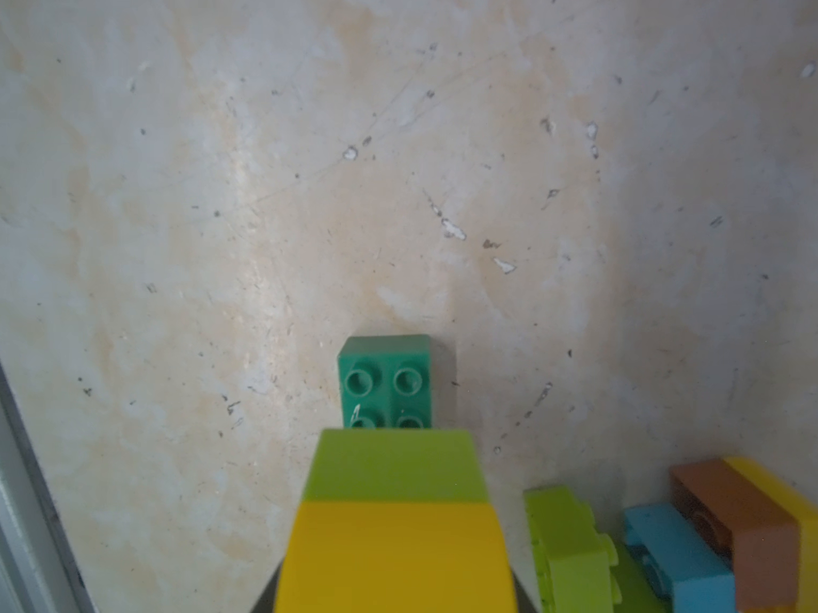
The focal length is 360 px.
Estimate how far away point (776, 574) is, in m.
0.116
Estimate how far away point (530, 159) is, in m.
0.120
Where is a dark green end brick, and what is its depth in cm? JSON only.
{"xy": [388, 380], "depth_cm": 12.2}
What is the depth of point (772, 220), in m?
0.119
